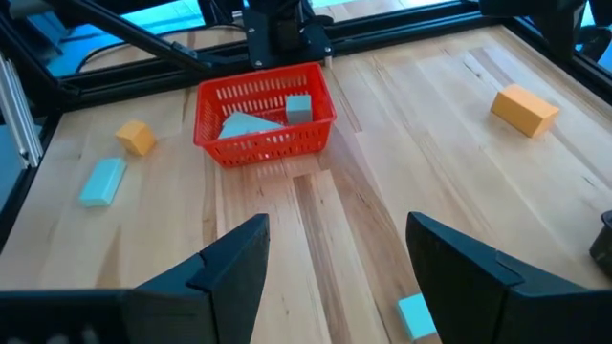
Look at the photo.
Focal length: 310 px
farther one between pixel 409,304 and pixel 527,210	Pixel 527,210.
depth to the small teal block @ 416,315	0.245 m.
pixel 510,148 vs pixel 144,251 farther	Pixel 510,148.
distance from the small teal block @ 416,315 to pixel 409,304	0.010 m.
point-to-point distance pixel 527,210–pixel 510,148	0.085 m.
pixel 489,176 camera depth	0.337 m.
